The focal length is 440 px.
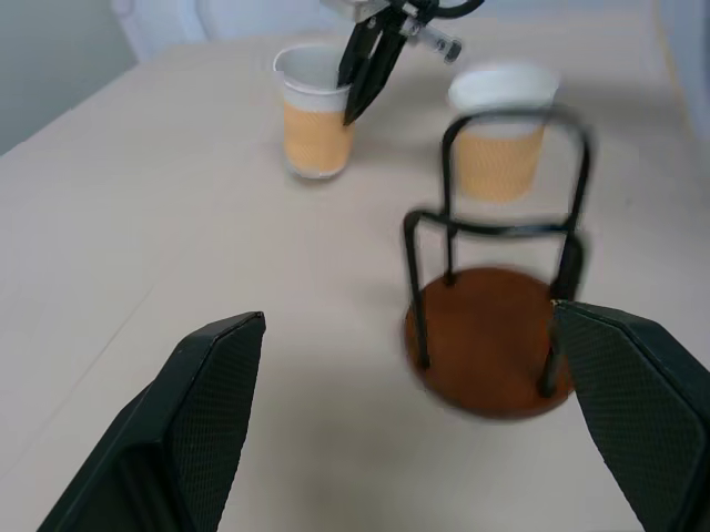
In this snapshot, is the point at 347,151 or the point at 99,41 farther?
the point at 99,41

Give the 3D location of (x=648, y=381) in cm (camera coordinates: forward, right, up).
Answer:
(6.9, 4.7, -1.8)

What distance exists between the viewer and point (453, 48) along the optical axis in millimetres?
335

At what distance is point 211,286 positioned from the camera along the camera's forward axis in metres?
0.328

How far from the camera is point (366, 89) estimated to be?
335 millimetres

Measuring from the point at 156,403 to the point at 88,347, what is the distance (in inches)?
11.66

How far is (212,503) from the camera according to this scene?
0.071 metres

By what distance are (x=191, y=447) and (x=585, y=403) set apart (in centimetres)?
7.7

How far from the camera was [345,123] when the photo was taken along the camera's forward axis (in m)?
0.353

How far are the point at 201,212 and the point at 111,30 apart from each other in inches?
28.14

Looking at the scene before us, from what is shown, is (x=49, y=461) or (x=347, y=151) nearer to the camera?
(x=49, y=461)

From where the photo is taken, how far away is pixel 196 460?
0.218 feet

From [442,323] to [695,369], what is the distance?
0.647ft

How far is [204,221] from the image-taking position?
1.255 feet

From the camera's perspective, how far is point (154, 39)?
858 millimetres

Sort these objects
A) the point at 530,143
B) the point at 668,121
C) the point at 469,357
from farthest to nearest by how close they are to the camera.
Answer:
the point at 668,121
the point at 530,143
the point at 469,357

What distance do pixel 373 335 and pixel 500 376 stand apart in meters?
0.079

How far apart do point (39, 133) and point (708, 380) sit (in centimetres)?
75.5

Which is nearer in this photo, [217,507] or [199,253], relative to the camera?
[217,507]

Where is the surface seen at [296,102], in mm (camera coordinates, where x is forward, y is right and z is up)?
(336, -45, 128)

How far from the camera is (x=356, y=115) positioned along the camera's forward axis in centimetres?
35.1

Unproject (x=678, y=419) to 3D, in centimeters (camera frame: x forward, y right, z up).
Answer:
(6.2, 4.7, -2.2)

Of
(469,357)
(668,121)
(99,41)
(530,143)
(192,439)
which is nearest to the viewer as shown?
(192,439)
